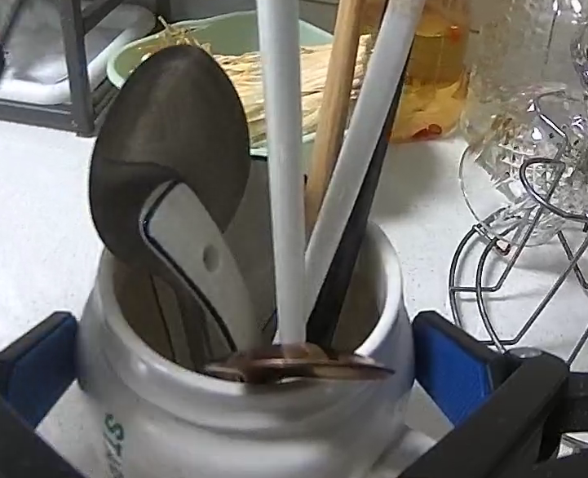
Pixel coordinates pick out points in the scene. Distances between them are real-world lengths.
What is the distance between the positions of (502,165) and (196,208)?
228 millimetres

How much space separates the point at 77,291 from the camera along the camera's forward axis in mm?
284

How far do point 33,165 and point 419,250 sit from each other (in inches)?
9.39

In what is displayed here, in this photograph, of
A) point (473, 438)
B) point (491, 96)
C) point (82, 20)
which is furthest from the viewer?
point (491, 96)

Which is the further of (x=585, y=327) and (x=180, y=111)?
(x=585, y=327)

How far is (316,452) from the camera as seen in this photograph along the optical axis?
100 mm

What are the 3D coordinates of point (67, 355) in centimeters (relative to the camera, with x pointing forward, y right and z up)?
(11.5, -4.5, -2.4)

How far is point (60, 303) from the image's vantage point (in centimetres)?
27.7

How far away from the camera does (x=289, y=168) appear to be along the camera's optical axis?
0.099 metres

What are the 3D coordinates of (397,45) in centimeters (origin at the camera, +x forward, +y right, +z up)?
(10.3, 1.9, 3.4)

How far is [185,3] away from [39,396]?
448 mm

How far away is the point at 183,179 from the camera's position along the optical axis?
95 millimetres

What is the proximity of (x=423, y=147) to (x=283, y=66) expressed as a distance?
328 millimetres

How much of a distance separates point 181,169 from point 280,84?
21 millimetres

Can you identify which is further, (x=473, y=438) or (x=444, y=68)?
(x=444, y=68)

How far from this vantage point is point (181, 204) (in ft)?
0.312

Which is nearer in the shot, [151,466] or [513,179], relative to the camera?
[151,466]

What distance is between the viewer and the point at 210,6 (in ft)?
1.582

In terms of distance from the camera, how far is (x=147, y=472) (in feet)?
0.340

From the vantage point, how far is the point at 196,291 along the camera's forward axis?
0.103 metres

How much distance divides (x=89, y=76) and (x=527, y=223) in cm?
28.5

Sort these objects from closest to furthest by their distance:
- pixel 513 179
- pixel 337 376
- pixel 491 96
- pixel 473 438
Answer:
pixel 473 438, pixel 337 376, pixel 513 179, pixel 491 96

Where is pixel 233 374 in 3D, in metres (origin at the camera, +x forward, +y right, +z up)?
(0.098, -0.010, -0.023)
